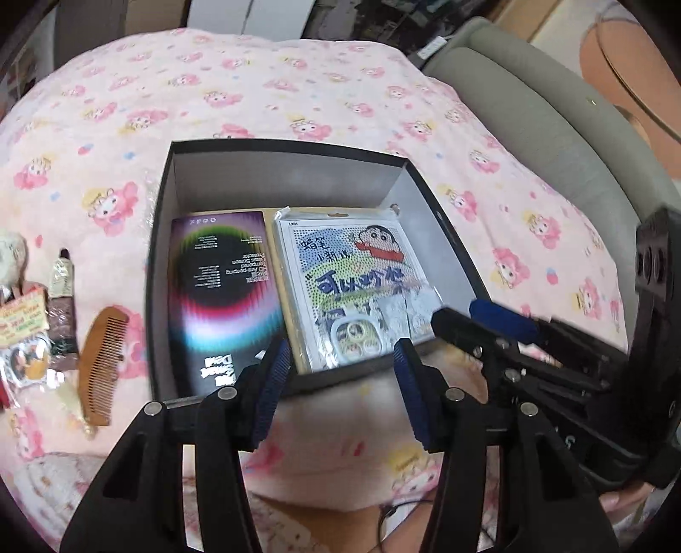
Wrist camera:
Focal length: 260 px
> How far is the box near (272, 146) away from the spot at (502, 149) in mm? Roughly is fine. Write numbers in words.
Six hundred seventy-nine millimetres.
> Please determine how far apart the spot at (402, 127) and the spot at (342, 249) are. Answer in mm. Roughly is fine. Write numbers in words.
Four hundred sixty-six millimetres.
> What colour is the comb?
Brown
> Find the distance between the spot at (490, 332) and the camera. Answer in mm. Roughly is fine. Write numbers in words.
One hundred sixteen millimetres.
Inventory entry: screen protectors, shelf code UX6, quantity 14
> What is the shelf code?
UX6
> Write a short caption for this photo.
A robot gripper reaches towards an open box holding two packages on a pink patterned cloth.
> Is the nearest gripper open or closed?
Open
